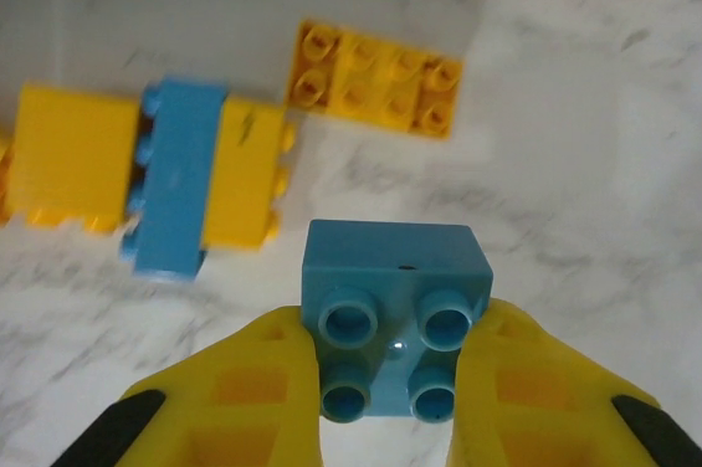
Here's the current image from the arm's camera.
Prompt: How wide does the blue brick at (395,291) measure? (in cm) Digits only.
Response: 3

Prompt: Which is further into the scene, the yellow brick at (75,136) or the blue brick at (395,291)?
Response: yellow brick

